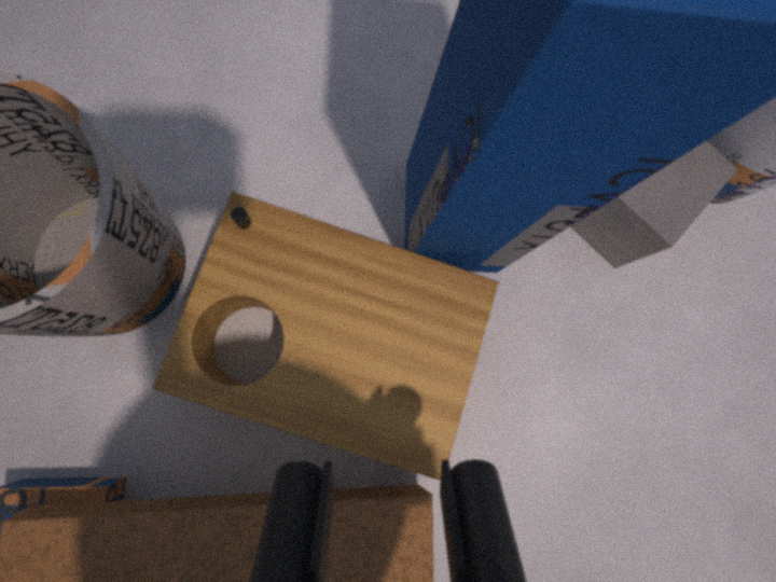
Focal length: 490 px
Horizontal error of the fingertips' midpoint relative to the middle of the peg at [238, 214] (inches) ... 3.8
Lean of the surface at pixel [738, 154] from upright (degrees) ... 2
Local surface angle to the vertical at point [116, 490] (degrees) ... 0
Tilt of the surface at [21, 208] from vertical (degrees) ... 5
